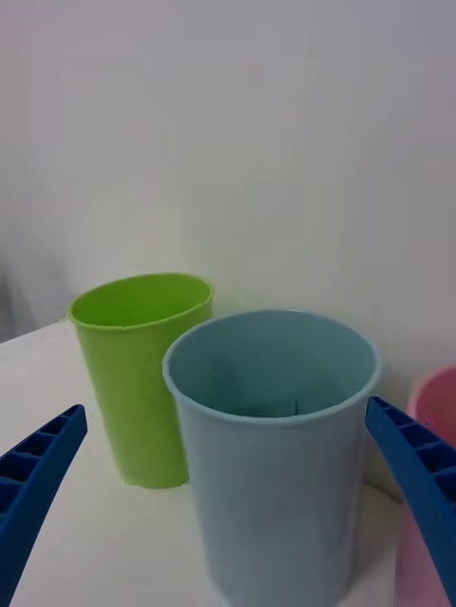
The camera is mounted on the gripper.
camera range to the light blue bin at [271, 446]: 229mm
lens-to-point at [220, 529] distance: 292mm
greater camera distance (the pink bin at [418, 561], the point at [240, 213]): the point at [240, 213]
